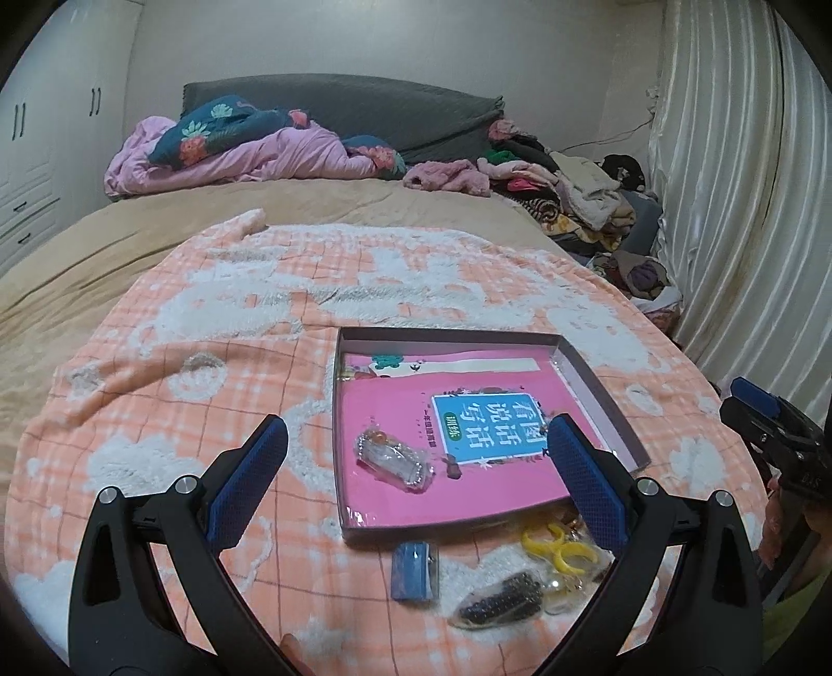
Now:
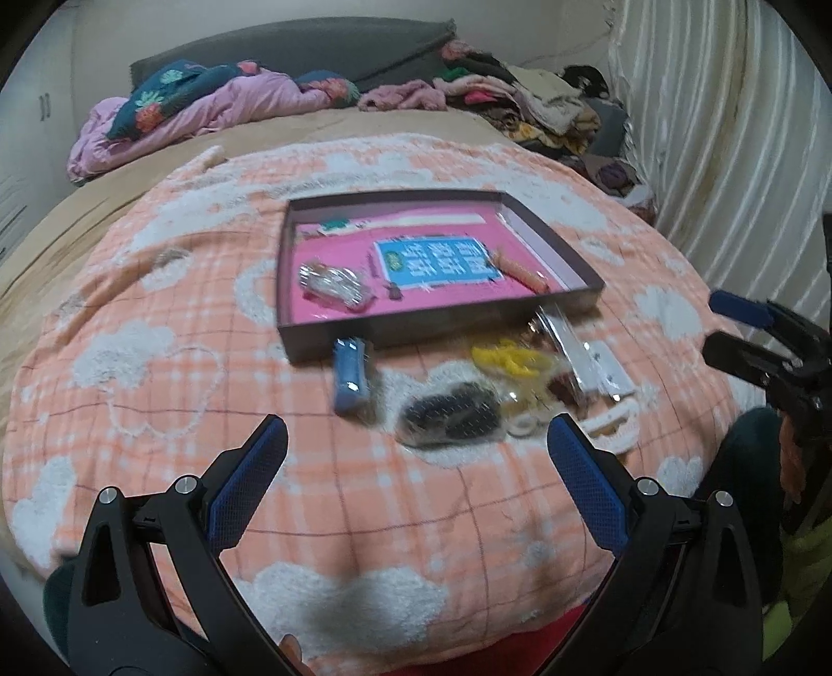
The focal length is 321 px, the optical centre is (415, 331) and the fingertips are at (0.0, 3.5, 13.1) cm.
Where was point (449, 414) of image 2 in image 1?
[502, 612]
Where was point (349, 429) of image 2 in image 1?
[405, 613]
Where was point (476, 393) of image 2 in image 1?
[525, 587]
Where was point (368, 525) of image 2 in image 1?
out of view
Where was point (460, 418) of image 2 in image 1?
[510, 611]
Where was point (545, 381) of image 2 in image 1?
[588, 577]
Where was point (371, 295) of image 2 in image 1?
[430, 474]
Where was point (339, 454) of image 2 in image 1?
[395, 636]
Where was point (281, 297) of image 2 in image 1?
[339, 475]
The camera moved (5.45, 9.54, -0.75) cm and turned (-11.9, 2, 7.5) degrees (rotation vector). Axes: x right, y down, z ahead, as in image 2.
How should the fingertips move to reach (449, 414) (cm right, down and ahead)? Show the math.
Same point in image 1: (502, 612)
Lens distortion: too large to triangulate
Estimated depth ≈ 19.4 cm
Right of the camera ≈ 2.1 cm
Down from the camera ≈ 5.2 cm
From the fingertips = (right, down, depth) − fingertips = (2.1, 5.2, 19.4) − (0.0, 3.5, 13.1) = (2.1, 1.7, 6.3) cm
Between the fingers? no
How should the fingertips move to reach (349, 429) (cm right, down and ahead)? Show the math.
Same point in image 1: (405, 613)
Lens distortion: too large to triangulate
Estimated depth ≈ 20.3 cm
Right of the camera ≈ -4.4 cm
Down from the camera ≈ 6.5 cm
From the fingertips = (right, down, depth) − fingertips = (-4.4, 6.5, 20.3) − (0.0, 3.5, 13.1) = (-4.4, 3.0, 7.2) cm
Between the fingers? no
